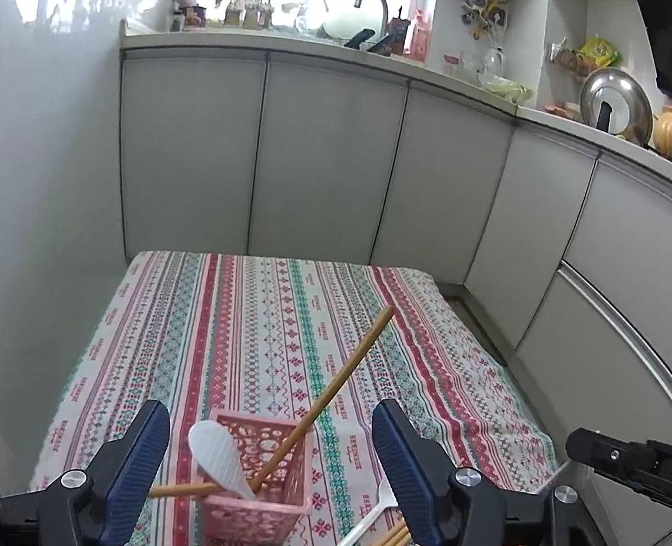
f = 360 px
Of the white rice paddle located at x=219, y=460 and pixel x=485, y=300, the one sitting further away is pixel x=485, y=300.
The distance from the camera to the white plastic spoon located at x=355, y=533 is 25.9cm.
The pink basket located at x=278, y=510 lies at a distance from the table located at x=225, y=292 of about 41.6cm.
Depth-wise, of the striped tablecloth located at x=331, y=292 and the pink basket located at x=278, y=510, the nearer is the pink basket.
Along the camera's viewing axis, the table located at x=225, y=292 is 56.1cm out.
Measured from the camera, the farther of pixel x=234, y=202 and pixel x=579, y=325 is pixel x=234, y=202.
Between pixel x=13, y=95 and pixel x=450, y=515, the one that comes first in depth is pixel x=450, y=515.
